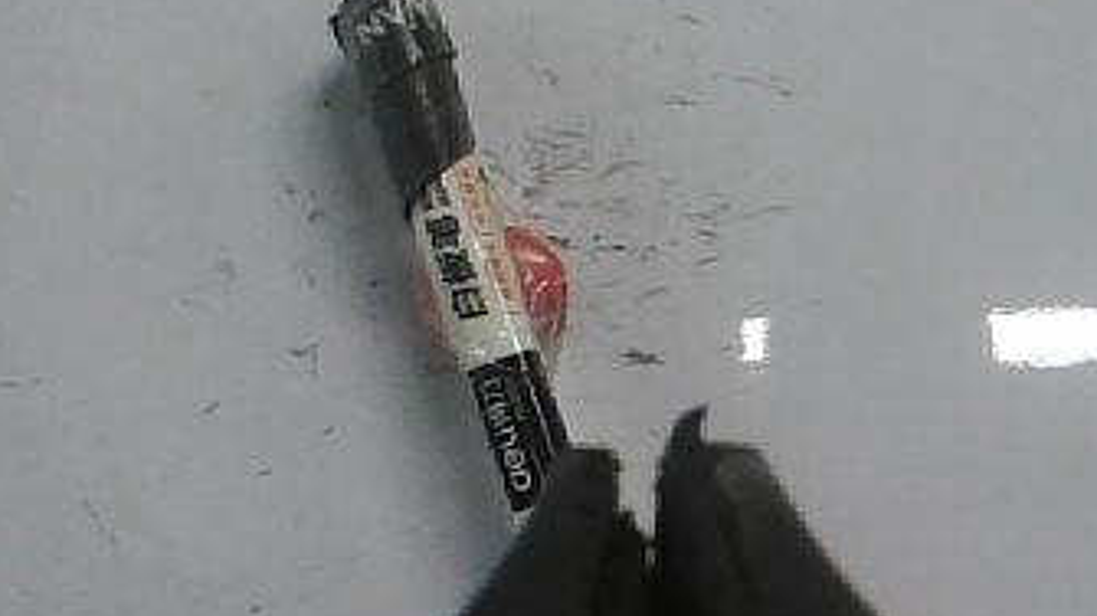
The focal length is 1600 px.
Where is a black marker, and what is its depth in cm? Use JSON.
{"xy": [391, 31], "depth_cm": 30.8}
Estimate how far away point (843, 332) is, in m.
0.329
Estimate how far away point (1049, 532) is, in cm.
32.2
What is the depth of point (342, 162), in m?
0.333
